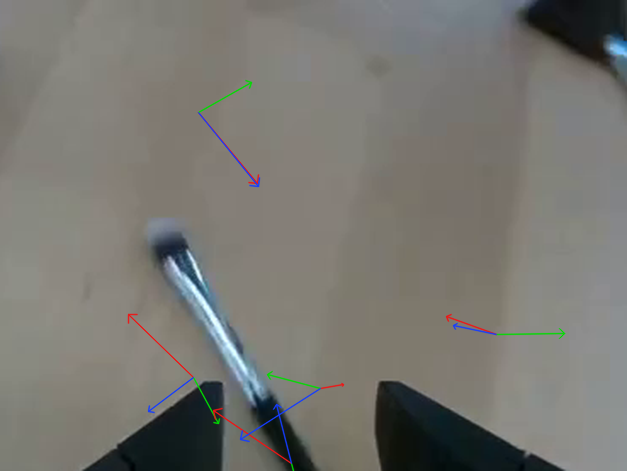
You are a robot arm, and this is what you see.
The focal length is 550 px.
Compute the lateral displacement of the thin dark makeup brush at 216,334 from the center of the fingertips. 1.5 centimetres to the left.
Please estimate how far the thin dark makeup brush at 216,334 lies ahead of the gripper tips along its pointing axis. 3.4 centimetres.
